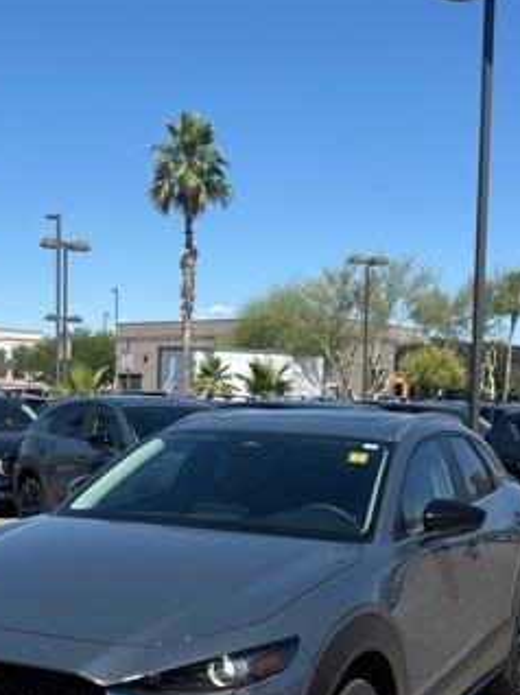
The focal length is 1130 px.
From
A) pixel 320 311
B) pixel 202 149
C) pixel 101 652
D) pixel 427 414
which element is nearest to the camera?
pixel 101 652

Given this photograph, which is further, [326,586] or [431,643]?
[431,643]

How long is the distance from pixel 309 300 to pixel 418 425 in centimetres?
6647

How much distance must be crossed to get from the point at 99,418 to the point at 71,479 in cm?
82

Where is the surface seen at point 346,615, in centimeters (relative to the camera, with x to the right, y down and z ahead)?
(28, 86, 358)

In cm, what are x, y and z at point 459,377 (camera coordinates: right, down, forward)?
(1276, 196, 7277)

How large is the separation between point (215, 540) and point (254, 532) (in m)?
0.22

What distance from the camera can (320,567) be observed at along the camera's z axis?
375 cm

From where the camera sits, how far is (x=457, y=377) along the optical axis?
72.4 metres

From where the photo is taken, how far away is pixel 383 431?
4.94 meters

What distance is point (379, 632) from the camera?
3762 mm

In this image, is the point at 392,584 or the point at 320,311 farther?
the point at 320,311

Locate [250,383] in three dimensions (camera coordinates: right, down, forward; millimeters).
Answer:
(-404, 1488, 45872)

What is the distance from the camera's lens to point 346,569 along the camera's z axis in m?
3.81

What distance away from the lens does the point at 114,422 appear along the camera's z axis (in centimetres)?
1193

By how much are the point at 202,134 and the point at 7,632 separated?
4558cm

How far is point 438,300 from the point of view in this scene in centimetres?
6844

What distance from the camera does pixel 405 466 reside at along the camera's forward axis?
468 cm

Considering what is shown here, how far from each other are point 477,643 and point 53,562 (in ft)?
7.33

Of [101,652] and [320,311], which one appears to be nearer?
[101,652]

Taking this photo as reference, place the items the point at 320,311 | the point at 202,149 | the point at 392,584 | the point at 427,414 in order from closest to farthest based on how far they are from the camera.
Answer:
the point at 392,584, the point at 427,414, the point at 202,149, the point at 320,311

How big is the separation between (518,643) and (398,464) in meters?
1.89

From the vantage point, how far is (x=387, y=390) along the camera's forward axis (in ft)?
240
